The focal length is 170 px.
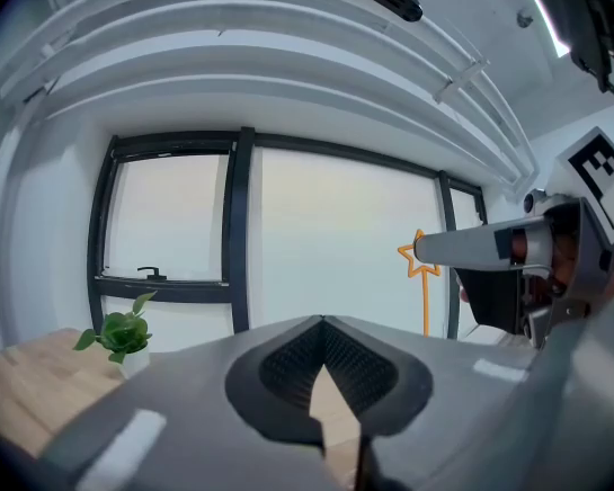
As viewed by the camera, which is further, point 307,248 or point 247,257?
point 307,248

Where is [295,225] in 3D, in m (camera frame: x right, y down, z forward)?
(-0.062, -0.107, 0.919)

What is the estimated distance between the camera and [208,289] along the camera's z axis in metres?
0.74

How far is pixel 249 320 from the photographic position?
78.4 cm

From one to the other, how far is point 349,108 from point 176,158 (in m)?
0.96

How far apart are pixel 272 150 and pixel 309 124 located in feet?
0.88

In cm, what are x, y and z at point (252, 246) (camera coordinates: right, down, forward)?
(-28.0, 0.5, 86.8)

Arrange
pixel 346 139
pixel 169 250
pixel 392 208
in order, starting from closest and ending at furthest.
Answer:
1. pixel 169 250
2. pixel 346 139
3. pixel 392 208

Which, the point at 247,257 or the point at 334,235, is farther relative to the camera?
the point at 334,235

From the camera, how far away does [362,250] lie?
100.2 cm

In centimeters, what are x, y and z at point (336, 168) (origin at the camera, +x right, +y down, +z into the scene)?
(18.2, -48.7, 99.4)

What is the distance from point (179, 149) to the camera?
0.72 meters

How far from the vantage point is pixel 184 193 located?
75.8 cm

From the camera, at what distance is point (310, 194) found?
0.95m

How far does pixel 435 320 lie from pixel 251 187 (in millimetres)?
1678

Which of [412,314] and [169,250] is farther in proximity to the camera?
[412,314]

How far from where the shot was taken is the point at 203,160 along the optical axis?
779mm

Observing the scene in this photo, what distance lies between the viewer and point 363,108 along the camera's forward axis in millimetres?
703

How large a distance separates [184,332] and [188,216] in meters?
0.58

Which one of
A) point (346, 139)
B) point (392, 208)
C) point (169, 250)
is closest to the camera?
point (169, 250)

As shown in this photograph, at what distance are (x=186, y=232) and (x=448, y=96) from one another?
1660 millimetres

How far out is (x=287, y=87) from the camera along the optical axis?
610 mm

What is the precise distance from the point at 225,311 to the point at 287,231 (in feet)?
1.68
